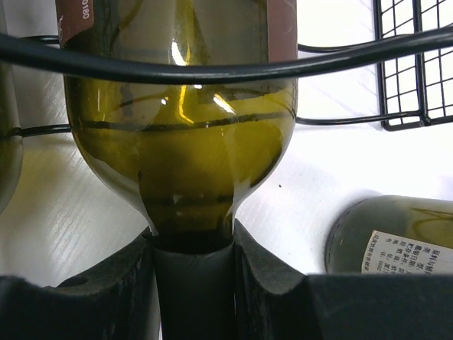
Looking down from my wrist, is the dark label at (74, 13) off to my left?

yep

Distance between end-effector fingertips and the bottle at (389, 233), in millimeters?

It's 92 mm.

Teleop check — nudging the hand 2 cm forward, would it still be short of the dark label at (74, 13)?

nope

